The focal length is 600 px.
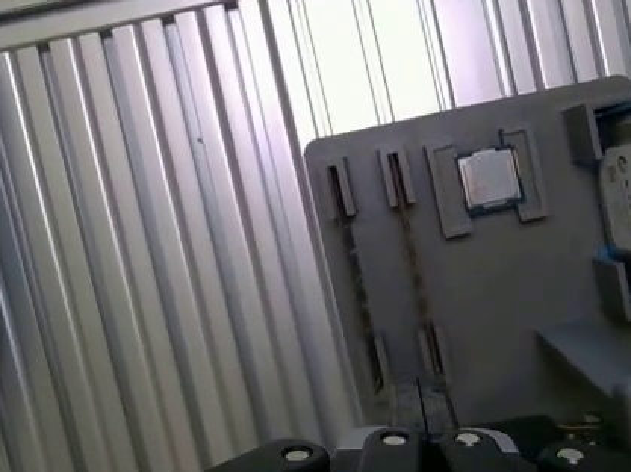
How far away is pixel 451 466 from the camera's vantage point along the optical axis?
0.334ft

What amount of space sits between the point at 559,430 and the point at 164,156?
0.28 meters

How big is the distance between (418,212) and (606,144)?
4.52 inches

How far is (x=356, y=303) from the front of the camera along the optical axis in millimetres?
369

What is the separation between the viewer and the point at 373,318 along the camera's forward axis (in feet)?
1.21

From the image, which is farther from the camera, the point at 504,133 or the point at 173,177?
the point at 173,177

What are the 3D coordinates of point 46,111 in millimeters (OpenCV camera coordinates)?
(-167, -78, 385)

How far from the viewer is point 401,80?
1.188 feet

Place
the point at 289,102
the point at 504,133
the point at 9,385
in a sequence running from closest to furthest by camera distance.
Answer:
the point at 504,133
the point at 289,102
the point at 9,385

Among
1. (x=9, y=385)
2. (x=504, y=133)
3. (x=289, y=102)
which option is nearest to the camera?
(x=504, y=133)

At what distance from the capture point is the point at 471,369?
1.201 ft

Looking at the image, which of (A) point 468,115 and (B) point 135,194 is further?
(B) point 135,194

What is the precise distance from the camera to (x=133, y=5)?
375mm

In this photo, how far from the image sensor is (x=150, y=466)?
39.7cm

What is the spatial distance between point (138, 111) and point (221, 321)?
5.54 inches

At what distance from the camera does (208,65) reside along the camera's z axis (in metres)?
0.37

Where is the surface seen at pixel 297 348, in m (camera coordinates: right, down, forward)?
(-0.011, 0.070, 0.381)

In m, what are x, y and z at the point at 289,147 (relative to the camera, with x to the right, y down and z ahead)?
(-0.015, -0.055, 0.372)

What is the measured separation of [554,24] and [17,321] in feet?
1.26

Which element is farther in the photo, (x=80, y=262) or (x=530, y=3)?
(x=80, y=262)

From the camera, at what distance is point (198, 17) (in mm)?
373

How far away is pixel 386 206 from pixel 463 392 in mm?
125

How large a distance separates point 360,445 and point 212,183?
0.927 ft
